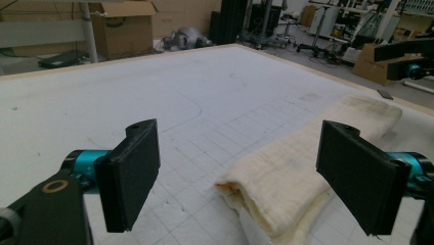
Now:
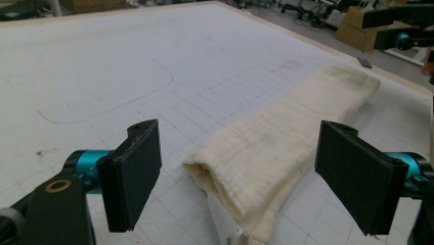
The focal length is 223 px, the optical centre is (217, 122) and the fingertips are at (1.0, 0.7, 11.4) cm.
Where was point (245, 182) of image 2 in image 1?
[274, 201]
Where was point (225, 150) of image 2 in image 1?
[254, 171]
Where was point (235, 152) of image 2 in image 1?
[263, 174]
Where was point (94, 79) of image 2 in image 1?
[133, 111]
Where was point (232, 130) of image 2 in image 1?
[259, 154]
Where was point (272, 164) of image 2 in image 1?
[299, 186]
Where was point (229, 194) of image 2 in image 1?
[260, 210]
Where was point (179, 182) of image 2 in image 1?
[211, 201]
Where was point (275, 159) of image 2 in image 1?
[302, 181]
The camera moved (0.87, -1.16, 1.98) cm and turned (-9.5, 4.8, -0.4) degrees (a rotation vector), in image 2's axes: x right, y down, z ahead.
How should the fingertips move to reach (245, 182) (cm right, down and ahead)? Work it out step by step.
Same point in image 1: (274, 201)
Lens distortion: small
Corrected for the turn = (274, 201) rotated by (9.5, -4.8, 0.4) degrees = (252, 161)
Shift in y = 161 - 182 = -21 px
Pixels from centre = 161 - 122 = 39 px
Depth = (focal length × move down - pixels from centre × move ahead) / shift = (223 × (-1.16) - 39 × 1.98) / (-21) = (-258.68 - 77.22) / (-21) = -335.9 / (-21) = 16.0 cm
Right of the camera = (x - centre x) × depth / focal length = (245 - 217) × 16.0 / 223 = 2.0 cm
Down from the camera = (y - centre y) × depth / focal length = (182 - 122) × 16.0 / 223 = 4.3 cm
Offset = (right, down, depth) - fingertips = (2.0, 4.3, 16.0) - (1.0, 0.7, 11.4) = (1.0, 3.6, 4.6) cm
Would closing now pinch that exact spot? no
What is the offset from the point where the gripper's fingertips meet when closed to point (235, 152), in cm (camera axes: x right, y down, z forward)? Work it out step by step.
Same point in image 1: (263, 174)
Lens distortion: small
Corrected for the turn = (263, 174) rotated by (9.5, -4.8, 0.4) degrees = (243, 136)
Shift in y = 136 - 152 = -16 px
Pixels from centre = 136 - 122 = 14 px
Depth = (focal length × move down - pixels from centre × move ahead) / shift = (223 × (-1.16) - 14 × 1.98) / (-16) = (-258.68 - 27.72) / (-16) = -286.4 / (-16) = 17.9 cm
Right of the camera = (x - centre x) × depth / focal length = (235 - 217) × 17.9 / 223 = 1.4 cm
Down from the camera = (y - centre y) × depth / focal length = (152 - 122) × 17.9 / 223 = 2.4 cm
Offset = (right, down, depth) - fingertips = (1.4, 2.4, 17.9) - (1.0, 0.7, 11.4) = (0.4, 1.7, 6.5) cm
Would closing now pinch that exact spot? no
